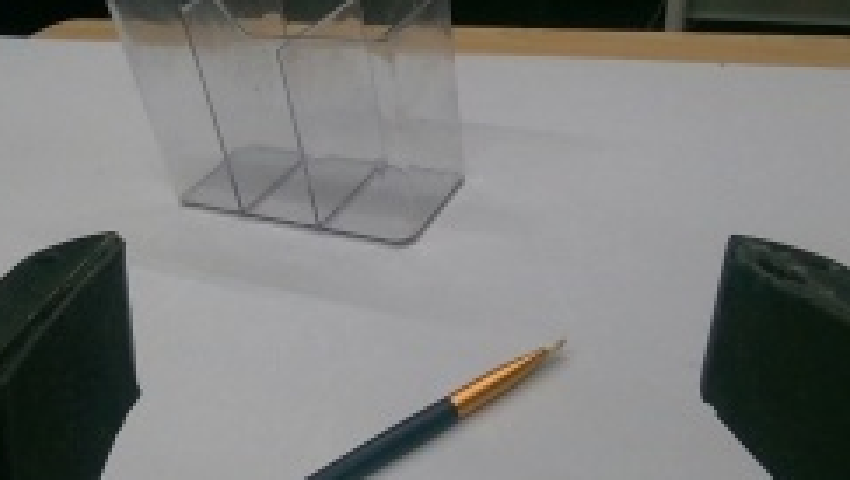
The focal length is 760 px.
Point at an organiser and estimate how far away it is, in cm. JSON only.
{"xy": [341, 124], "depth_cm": 28.0}
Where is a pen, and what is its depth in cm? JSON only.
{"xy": [487, 390], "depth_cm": 22.7}
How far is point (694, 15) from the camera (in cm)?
161.4
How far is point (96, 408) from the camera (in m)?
0.089
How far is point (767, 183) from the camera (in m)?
0.300
